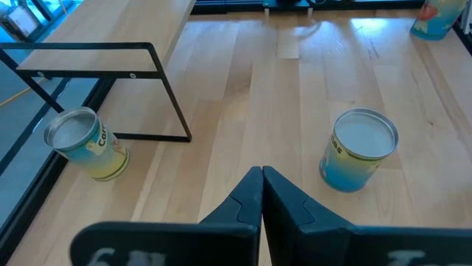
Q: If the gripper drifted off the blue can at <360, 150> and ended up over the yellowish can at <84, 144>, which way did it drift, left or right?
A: left
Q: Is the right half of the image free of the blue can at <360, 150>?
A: no
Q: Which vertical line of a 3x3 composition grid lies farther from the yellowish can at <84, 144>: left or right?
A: right
